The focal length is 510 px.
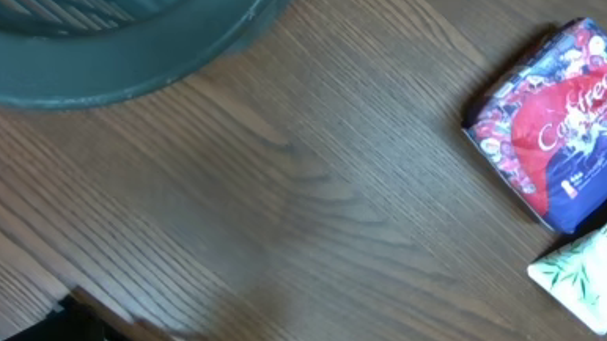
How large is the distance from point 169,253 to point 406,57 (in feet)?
0.817

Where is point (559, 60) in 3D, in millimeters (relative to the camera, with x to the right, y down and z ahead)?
(191, -82, 359)

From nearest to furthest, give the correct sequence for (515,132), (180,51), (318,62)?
(180,51) → (515,132) → (318,62)

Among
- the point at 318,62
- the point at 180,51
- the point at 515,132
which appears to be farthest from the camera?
the point at 318,62

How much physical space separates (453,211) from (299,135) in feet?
0.472

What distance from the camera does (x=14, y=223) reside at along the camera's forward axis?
422 millimetres

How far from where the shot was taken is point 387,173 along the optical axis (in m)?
0.420

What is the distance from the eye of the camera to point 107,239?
423 millimetres

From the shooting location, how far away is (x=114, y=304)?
0.427 meters

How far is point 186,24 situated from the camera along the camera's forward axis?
0.615ft

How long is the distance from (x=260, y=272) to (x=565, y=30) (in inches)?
12.01

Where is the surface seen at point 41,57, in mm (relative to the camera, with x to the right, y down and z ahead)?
(-91, -40, 188)

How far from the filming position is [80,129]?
417mm

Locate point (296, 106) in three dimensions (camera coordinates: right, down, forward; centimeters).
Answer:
(-0.5, -5.2, 41.5)

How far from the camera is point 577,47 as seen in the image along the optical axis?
0.357 meters

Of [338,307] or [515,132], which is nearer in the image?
[515,132]

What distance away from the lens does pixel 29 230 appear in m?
0.422

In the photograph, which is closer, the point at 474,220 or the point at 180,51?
the point at 180,51

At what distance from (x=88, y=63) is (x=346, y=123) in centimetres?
25.4

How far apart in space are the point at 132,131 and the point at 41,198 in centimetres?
8.7

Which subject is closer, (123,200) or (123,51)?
(123,51)

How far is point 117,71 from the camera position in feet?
0.614

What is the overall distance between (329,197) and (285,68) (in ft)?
0.362
